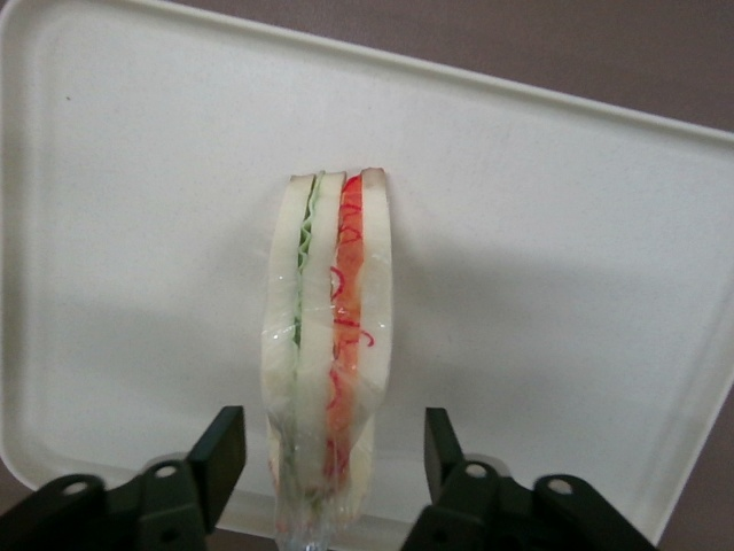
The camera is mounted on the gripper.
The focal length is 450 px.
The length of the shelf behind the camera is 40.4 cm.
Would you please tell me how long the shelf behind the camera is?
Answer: The shelf behind the camera is 40.4 cm long.
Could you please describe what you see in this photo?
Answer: A sandwich in clear plastic wrap lies on a large, pale tray with rounded corners, showing white bread with layers of green and orange-red filling. The tray rests on a brownish surface. Two black gripper fingers reach in from the bottom of the view.
Check which of point 371,256 and the tray at 551,230 is farther from the camera.
Answer: The tray at 551,230.
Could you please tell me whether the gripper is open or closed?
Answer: It is open.
Judging from the image, how far is point 411,30 from the tray at 551,230?
Answer: 115 mm.
